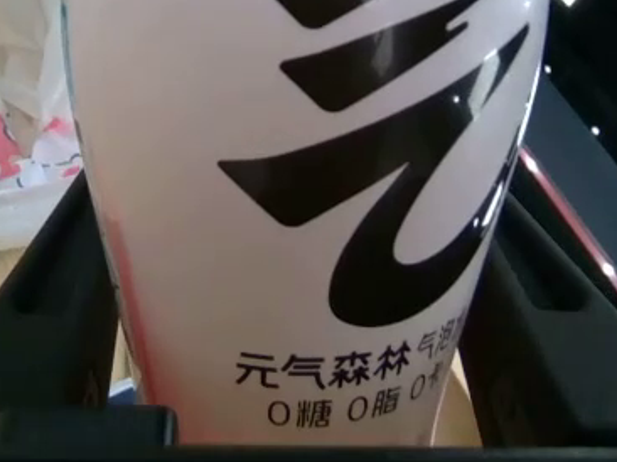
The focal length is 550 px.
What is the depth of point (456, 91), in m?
0.061
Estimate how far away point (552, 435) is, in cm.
6.9
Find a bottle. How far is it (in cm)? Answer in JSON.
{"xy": [311, 0], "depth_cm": 5.4}
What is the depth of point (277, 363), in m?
0.072
